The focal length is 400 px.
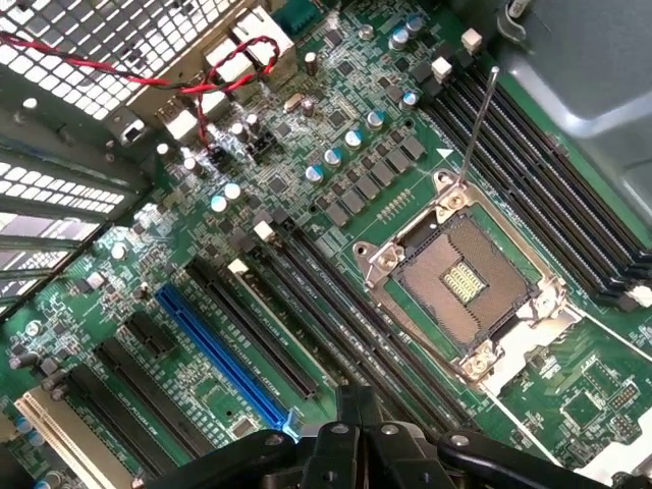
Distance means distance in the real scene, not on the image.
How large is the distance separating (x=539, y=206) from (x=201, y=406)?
202mm

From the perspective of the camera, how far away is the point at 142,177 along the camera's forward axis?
0.671 feet

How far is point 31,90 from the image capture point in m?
0.13

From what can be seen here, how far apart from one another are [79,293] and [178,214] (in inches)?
2.58

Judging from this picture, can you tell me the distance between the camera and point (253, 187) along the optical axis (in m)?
0.21

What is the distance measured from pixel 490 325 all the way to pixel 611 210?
86 mm

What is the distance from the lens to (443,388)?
20.4cm

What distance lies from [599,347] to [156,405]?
0.23 m

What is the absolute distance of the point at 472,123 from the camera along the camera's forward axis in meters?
0.20

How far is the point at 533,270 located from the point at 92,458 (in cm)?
23.8

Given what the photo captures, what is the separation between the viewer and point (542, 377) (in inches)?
8.17

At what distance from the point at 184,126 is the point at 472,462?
178 millimetres

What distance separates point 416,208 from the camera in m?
0.21

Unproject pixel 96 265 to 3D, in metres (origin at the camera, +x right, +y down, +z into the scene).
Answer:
(-0.118, 0.008, 0.206)

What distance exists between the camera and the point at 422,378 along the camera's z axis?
20.1 cm

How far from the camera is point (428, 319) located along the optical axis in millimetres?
207

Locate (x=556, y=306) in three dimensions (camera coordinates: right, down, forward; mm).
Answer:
(118, 29, 202)

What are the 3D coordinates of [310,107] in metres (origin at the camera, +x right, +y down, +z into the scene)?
(-0.007, -0.070, 0.197)
